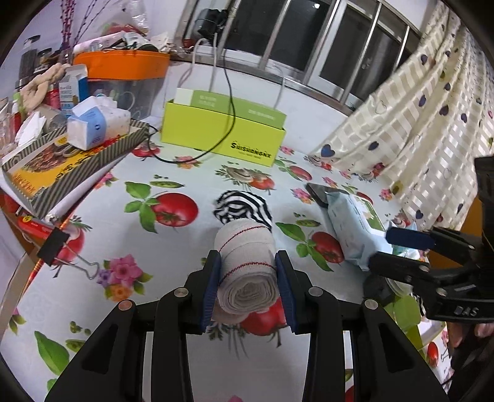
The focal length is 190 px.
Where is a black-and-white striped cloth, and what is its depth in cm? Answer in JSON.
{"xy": [234, 204], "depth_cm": 22.5}
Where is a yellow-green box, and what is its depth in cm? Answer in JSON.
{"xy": [187, 126], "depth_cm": 36.4}
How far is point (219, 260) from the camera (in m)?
0.11
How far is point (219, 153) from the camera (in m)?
0.41
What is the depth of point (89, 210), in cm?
18.9
